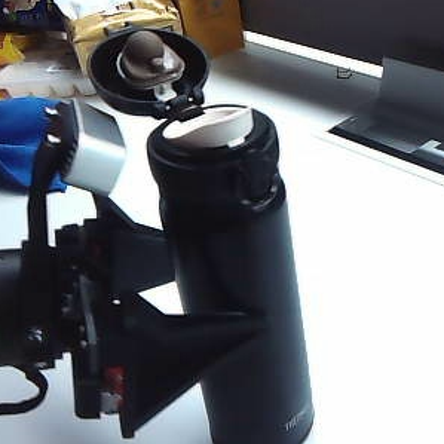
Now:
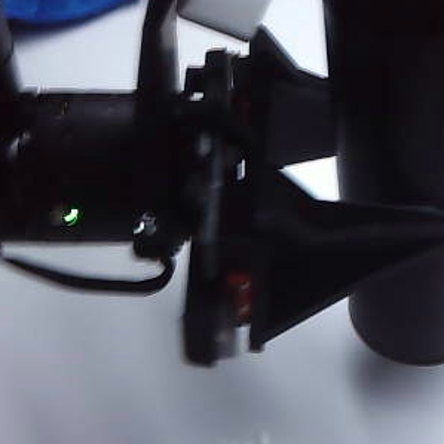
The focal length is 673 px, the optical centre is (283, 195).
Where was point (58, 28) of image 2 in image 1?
out of view
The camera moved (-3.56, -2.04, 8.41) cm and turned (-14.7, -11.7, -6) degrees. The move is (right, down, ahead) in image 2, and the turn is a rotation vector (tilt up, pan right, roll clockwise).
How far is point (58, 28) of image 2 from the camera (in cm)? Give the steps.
Same point in image 1: out of view, so can't triangulate
Depth ≈ 61.9 cm
